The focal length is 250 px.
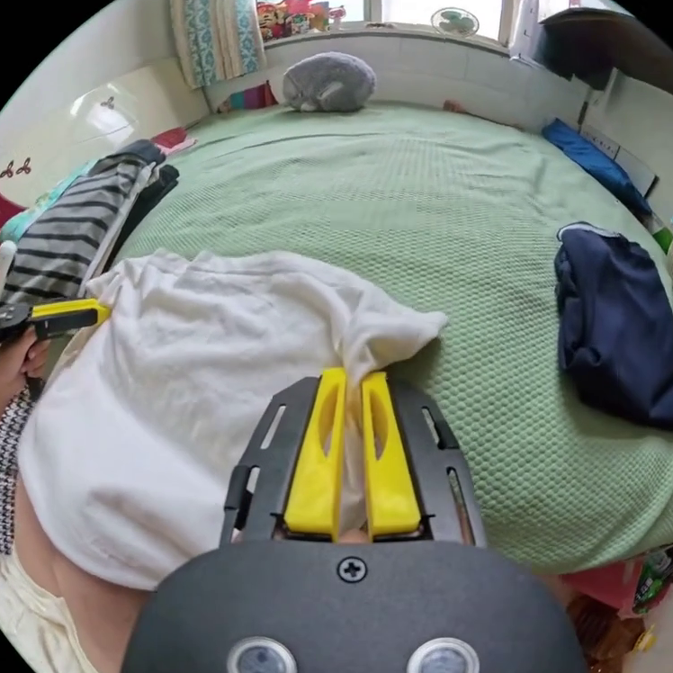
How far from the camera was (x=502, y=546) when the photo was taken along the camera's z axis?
0.138 m

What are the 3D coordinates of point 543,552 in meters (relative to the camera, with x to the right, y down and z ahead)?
(0.195, 0.197, 0.123)

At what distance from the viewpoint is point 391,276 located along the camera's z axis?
0.257 meters

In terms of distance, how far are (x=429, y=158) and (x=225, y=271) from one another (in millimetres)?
464

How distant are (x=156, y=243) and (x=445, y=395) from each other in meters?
0.535

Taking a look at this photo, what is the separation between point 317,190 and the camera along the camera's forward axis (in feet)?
1.263

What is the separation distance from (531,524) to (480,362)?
158 millimetres

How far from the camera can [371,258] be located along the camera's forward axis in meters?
0.271

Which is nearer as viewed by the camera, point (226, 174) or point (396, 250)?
point (396, 250)

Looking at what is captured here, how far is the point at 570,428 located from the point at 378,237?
29.2cm

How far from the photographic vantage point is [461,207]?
1.042 feet

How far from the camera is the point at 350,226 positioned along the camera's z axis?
0.309m

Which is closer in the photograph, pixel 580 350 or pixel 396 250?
pixel 580 350

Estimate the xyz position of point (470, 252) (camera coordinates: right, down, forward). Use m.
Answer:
(0.153, -0.104, 0.264)

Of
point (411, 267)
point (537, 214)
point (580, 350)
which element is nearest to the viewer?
point (580, 350)

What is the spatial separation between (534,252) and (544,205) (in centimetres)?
22.2

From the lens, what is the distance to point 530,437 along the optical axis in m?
0.161

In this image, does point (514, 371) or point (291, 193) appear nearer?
point (514, 371)

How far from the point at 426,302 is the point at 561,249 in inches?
9.08

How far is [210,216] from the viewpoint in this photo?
0.406 m

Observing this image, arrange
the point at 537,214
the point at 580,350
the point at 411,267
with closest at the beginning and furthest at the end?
1. the point at 580,350
2. the point at 411,267
3. the point at 537,214

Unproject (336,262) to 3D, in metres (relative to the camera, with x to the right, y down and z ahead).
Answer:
(-0.001, -0.082, 0.274)

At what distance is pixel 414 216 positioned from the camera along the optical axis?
30.9cm
